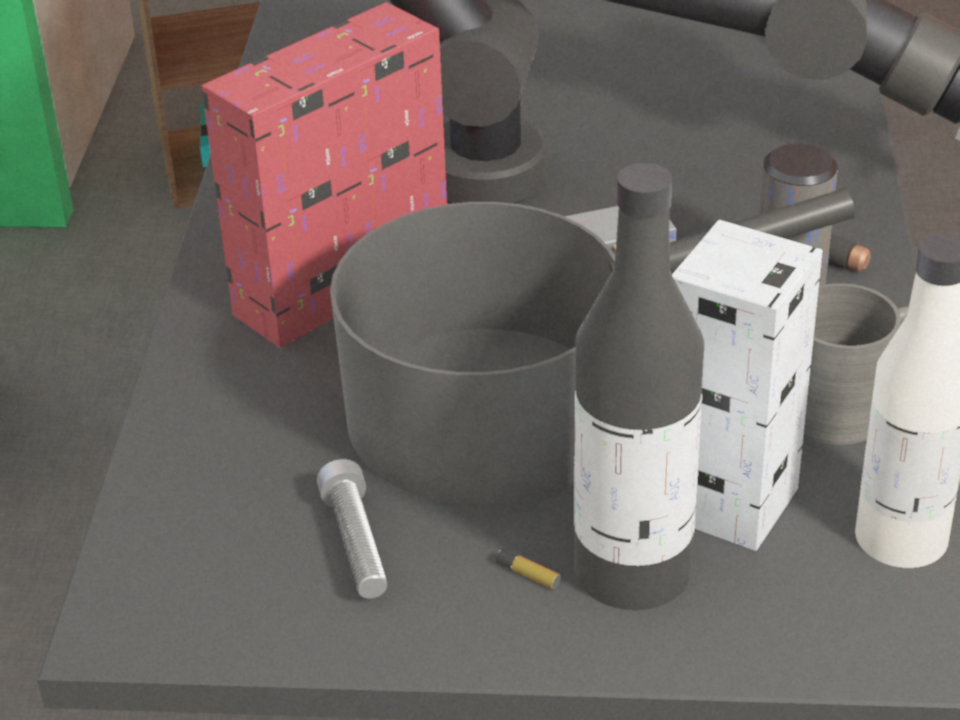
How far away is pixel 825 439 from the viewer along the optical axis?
1324mm

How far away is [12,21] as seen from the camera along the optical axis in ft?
8.902

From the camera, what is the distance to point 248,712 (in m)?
1.181

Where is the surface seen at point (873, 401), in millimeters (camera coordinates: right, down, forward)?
(245, 26, 1181)

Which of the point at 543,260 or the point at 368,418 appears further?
the point at 543,260

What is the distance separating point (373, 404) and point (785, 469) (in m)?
0.276

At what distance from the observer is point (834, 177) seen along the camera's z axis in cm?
135.9

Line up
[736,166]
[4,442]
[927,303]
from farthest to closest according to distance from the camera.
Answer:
[4,442] → [736,166] → [927,303]

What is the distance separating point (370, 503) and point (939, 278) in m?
0.415

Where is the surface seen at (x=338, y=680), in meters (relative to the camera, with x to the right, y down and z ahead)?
(-0.087, 0.197, 1.165)

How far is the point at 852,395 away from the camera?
1.297m

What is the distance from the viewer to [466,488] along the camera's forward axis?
1277 millimetres

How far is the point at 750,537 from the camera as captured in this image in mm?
1239

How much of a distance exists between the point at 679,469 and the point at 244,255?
419 mm

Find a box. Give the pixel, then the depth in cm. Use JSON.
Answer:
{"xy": [750, 374], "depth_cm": 116.0}

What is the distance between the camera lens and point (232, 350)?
1.428 m

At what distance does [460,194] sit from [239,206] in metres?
0.245

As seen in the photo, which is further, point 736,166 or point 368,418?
point 736,166
